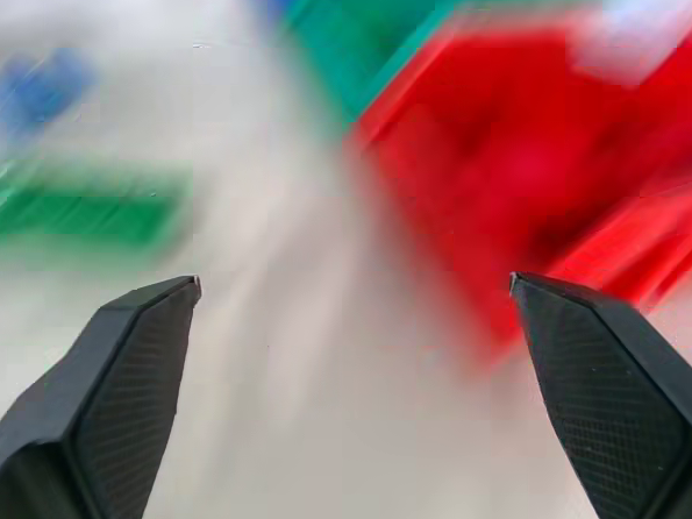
**depth of the spot at (648,371)**
6.3 centimetres

**distance camera the spot at (593,466)**
7.4 centimetres

**depth from camera for the spot at (553,342)**
8.7 centimetres

**What's the camera's distance to the spot at (13,232)?**
20.3 centimetres

**If you stretched a string from the spot at (61,127) straight to the spot at (648,371), how long would it be?**
30.4 centimetres

**What distance separates the spot at (577,375) from the camera?**
7.8 centimetres

**closer to camera: the spot at (61,127) or the spot at (355,269)?**
The spot at (355,269)

